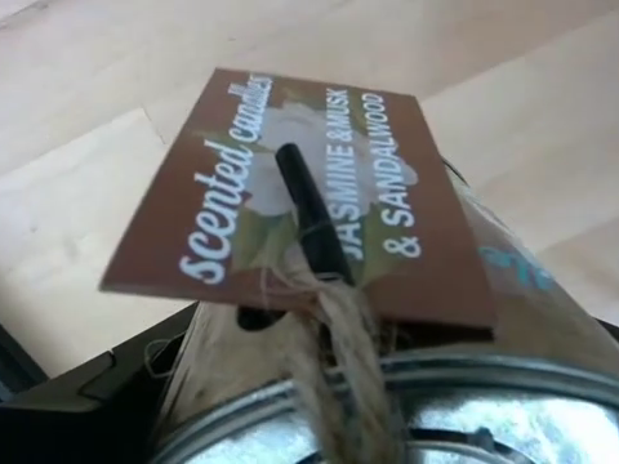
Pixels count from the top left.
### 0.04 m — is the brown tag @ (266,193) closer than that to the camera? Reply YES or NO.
NO

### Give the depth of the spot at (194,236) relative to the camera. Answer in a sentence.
Its depth is about 0.069 m.

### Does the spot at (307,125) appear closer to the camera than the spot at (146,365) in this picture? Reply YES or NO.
NO

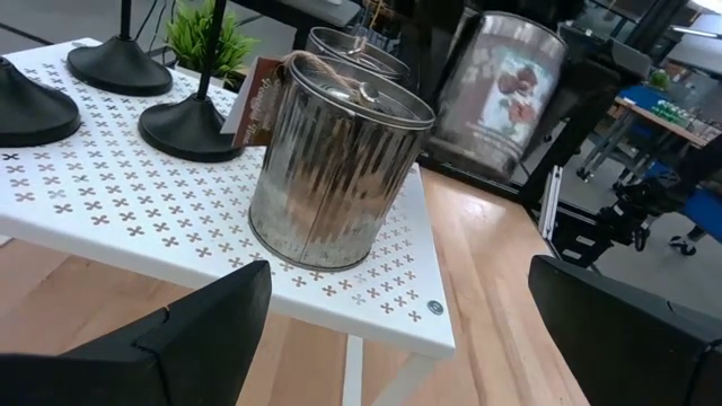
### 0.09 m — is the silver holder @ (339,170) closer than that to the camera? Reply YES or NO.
NO

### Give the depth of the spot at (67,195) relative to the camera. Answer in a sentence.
Its depth is about 0.172 m.

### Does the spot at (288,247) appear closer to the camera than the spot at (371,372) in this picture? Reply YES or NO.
YES

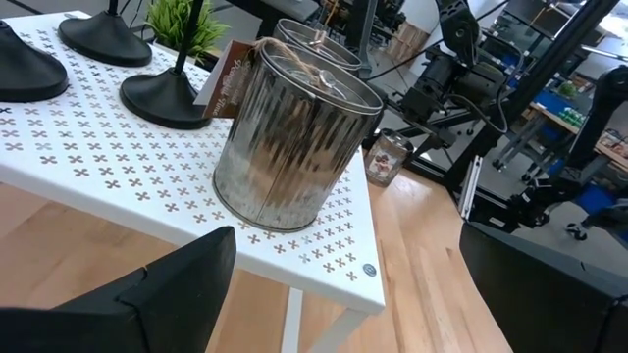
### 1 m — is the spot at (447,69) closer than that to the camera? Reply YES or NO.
YES

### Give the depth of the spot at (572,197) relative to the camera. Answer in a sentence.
Its depth is about 0.738 m.

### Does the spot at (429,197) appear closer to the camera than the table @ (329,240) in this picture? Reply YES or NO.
NO

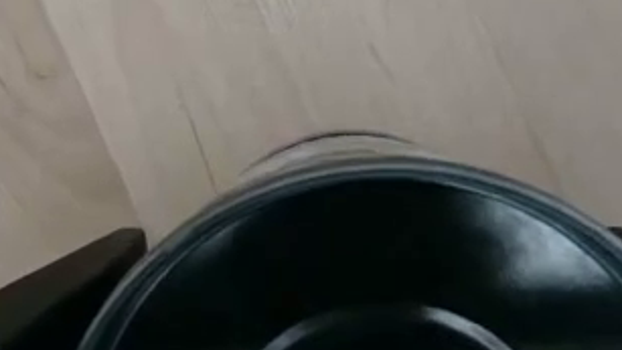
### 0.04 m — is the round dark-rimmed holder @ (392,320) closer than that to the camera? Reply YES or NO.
NO

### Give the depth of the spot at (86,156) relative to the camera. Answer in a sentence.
Its depth is about 0.157 m.

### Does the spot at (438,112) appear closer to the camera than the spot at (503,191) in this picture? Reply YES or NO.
NO

